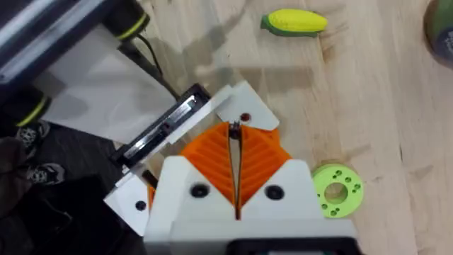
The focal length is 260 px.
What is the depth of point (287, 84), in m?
0.401
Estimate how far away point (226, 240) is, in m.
0.094
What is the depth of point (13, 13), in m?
0.098
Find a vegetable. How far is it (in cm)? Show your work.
Pixel: (294, 21)
Endpoints: (260, 21), (327, 23)
Apparent span = sqrt((327 - 260)^2 + (23 - 21)^2) = 67 px
Physical span ≈ 9.4 cm
Distance from the camera = focal length * physical span / apparent span = 260 * 9.4 / 67 = 36.5 cm
